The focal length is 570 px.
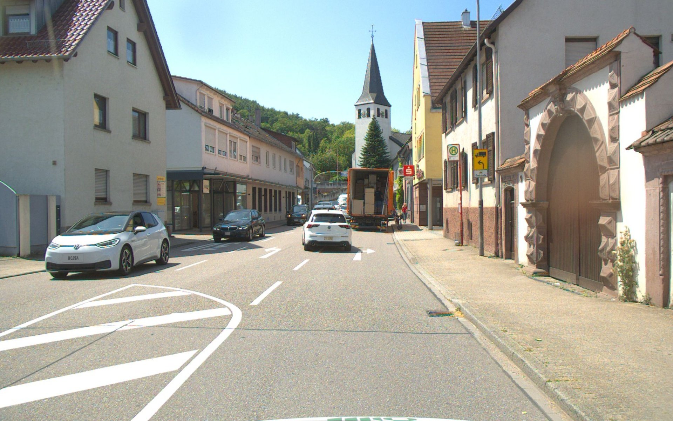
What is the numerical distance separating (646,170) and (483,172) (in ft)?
28.2

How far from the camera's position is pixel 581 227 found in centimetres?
1185

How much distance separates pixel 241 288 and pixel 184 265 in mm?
5896

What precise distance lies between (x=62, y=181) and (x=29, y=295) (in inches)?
448

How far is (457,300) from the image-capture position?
30.8 ft

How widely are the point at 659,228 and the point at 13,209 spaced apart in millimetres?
18758

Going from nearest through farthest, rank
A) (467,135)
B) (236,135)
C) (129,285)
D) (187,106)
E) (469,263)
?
1. (129,285)
2. (469,263)
3. (467,135)
4. (187,106)
5. (236,135)

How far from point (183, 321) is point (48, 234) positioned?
49.1ft

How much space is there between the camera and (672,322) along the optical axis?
705 cm

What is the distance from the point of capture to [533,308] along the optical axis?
8.33 meters

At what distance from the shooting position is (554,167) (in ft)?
43.7

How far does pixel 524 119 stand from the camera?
1675 cm

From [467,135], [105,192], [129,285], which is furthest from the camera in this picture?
[105,192]

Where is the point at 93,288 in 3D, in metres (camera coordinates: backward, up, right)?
(-11.19, -1.54, -4.91)

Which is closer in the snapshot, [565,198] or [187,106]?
[565,198]

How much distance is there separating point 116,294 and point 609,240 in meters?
8.76

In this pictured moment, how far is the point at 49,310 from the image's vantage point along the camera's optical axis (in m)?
8.51

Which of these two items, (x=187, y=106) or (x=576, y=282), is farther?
(x=187, y=106)

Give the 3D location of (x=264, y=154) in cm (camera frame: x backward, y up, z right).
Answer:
(-5008, 440, -689)

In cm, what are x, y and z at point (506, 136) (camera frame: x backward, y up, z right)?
(-1673, 199, 487)

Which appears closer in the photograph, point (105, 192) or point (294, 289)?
point (294, 289)

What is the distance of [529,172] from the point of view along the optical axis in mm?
14154

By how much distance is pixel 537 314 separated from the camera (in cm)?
779
